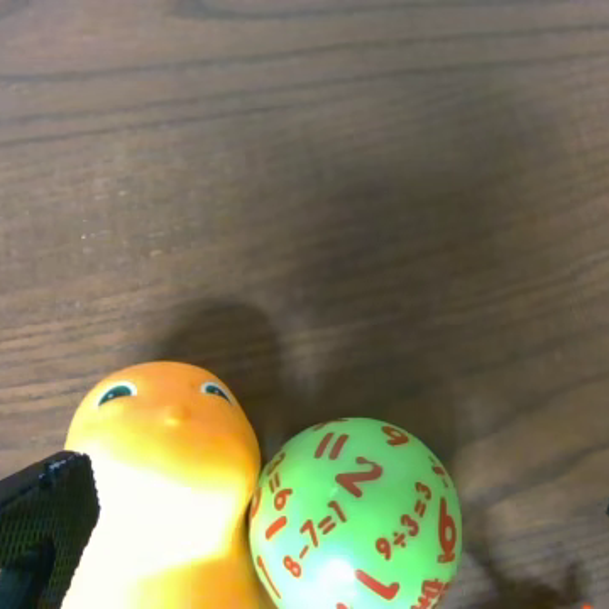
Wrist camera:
Prompt: Fingertips to the orange duck, what's the distance, in cm?
Response: Roughly 7.7 cm.

Prompt: Given the wrist camera frame, should the end effector be moved up or down to point directly at the green number ball?
Response: Shift down.

Prompt: How far forward of the tool tip is the green number ball, along the tool axis, in cm?
Response: Still 3.7 cm.

